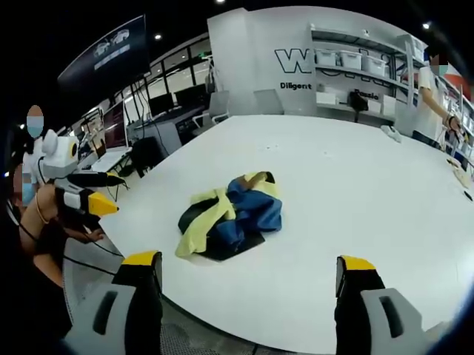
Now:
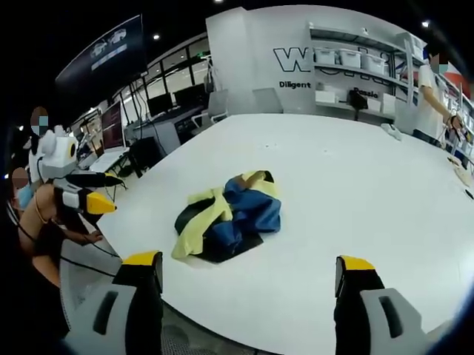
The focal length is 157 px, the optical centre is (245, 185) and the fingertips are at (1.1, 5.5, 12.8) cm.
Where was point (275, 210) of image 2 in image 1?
[277, 210]
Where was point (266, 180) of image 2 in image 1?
[268, 180]
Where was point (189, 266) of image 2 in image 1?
[192, 264]
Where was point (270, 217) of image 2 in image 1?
[271, 217]
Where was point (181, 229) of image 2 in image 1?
[185, 228]
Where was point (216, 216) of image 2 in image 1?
[220, 215]
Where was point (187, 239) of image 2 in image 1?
[192, 238]
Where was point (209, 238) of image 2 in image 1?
[212, 237]
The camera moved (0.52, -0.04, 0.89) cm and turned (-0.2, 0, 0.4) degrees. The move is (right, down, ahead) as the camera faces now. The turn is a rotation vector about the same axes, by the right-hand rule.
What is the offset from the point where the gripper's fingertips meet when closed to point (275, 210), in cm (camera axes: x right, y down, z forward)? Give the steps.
Match in image 1: (277, 210)
Lens distortion: small
With the camera's turn undone = (277, 210) rotated by (0.2, 0, -0.4) degrees = (277, 209)
Parallax in x = 277 - 275 = 2 px, too small to triangulate
Depth by eye ≈ 29.0 cm
Right of the camera ≈ 5.7 cm
Down from the camera ≈ 4.7 cm
Offset = (right, down, depth) - fingertips = (5.7, 4.7, 29.0) - (1.1, 5.5, 12.8) = (4.6, -0.8, 16.2) cm
Is that point where the fingertips would close? no
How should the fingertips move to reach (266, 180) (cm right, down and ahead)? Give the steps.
Match in image 1: (268, 180)
Lens distortion: small
With the camera's turn undone = (268, 180) rotated by (0.2, 0, -0.4) degrees = (268, 179)
Parallax in x = 268 - 266 = 2 px, too small to triangulate
Depth by eye ≈ 38.5 cm
Right of the camera ≈ 5.2 cm
Down from the camera ≈ -1.4 cm
Offset = (right, down, depth) - fingertips = (5.2, -1.4, 38.5) - (1.1, 5.5, 12.8) = (4.1, -6.9, 25.7) cm
Is that point where the fingertips would close? no
